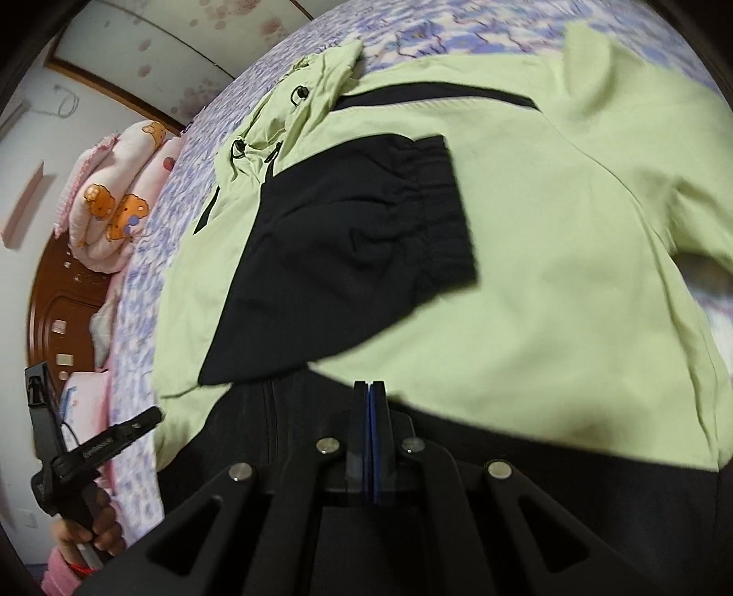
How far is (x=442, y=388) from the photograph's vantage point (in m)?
0.120

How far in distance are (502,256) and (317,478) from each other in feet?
0.378

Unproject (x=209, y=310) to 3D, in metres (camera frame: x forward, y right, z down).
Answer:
(0.255, -0.161, -0.004)

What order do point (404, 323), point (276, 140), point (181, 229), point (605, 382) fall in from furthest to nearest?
point (181, 229) > point (276, 140) > point (404, 323) > point (605, 382)

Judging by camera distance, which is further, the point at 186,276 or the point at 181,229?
the point at 181,229

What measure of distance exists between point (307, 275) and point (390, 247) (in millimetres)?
62

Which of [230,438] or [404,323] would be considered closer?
[404,323]

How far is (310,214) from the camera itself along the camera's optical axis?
0.652ft

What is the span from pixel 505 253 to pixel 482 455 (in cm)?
9.0

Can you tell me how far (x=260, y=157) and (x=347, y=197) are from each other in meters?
0.193

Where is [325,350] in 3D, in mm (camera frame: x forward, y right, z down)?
(165, -25, 21)

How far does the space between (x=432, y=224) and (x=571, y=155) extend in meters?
0.090

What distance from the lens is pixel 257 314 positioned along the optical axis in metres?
0.207

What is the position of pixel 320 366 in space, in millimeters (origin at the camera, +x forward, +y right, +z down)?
(164, -28, 31)

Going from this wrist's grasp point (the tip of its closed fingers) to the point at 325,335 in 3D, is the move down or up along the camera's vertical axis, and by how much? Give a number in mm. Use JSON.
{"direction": "up", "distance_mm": 24}

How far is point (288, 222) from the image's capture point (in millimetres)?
210

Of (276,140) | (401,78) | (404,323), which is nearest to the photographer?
(404,323)

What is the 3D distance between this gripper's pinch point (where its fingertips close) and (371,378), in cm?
1.4

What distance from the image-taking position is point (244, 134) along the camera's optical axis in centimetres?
31.6

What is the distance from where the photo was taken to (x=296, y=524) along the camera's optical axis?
46 millimetres

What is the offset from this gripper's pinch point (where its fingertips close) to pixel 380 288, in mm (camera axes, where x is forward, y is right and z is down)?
(26, 6, -51)

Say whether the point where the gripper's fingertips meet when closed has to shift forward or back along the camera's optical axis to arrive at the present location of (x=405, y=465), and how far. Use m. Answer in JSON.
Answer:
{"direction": "back", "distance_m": 0.057}

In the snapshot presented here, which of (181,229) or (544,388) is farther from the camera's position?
(181,229)

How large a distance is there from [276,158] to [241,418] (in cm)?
26.5

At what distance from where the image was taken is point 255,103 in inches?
17.30

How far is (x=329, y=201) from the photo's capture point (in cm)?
19.3

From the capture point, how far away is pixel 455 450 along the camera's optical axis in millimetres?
107
